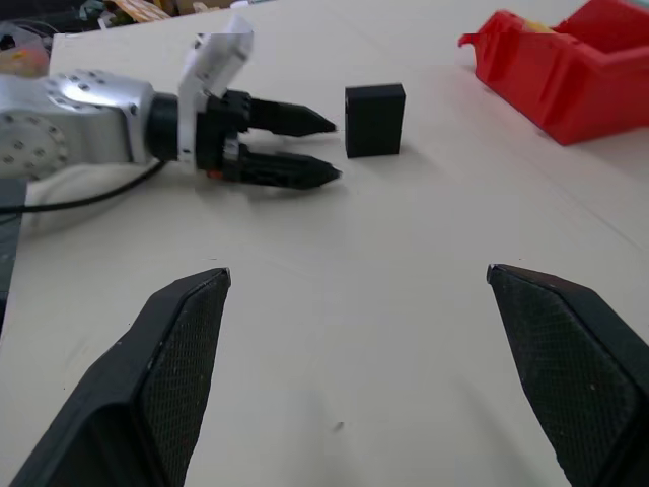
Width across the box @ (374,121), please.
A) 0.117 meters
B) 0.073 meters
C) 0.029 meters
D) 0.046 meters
D
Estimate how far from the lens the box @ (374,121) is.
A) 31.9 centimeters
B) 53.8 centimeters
A
